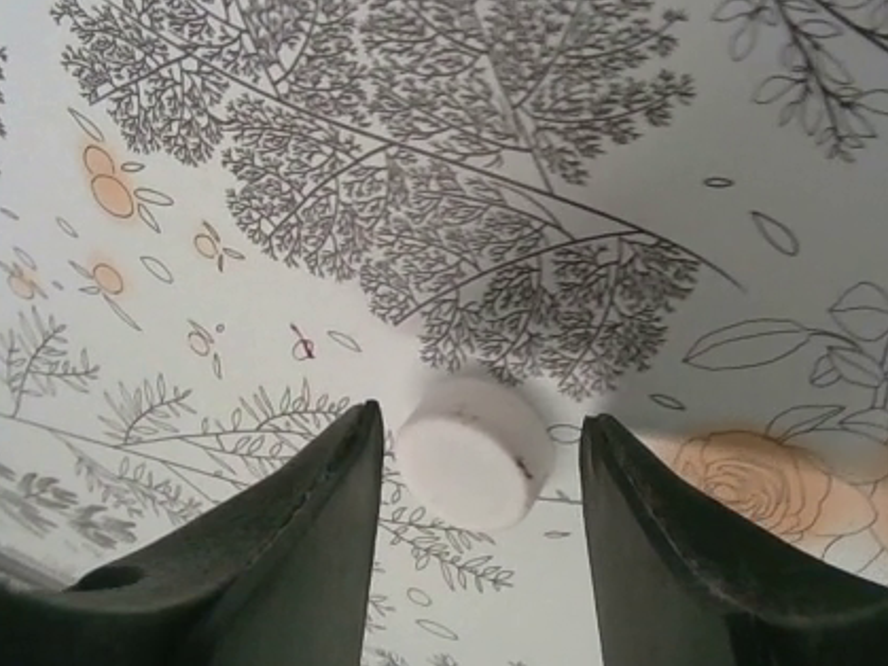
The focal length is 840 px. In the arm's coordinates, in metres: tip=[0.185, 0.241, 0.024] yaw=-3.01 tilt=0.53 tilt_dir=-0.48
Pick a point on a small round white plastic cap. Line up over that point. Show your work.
Small round white plastic cap: at (471, 448)
Going straight down, the gripper lands at: (510, 386)
Gap right in the picture ≈ -0.006 m
Gap up in the picture ≈ -0.012 m
Picture right, in the arm's axes = (cos(yaw), sin(yaw)) = (cos(-3.01), sin(-3.01)) = (-0.991, -0.131)
Picture up, in the arm's axes = (-sin(yaw), cos(yaw)) = (0.131, -0.991)
Move = gap right · picture right + gap up · picture up = -0.006 · (-0.991, -0.131) + (-0.012) · (0.131, -0.991) = (0.004, 0.013) m
Target = tip + move = (0.185, 0.241) + (0.004, 0.013) = (0.189, 0.254) m
Distance to move = √(0.004² + 0.013²) = 0.014 m
Lined up before the move (within 0.02 m)? 0.014 < 0.02, so yes
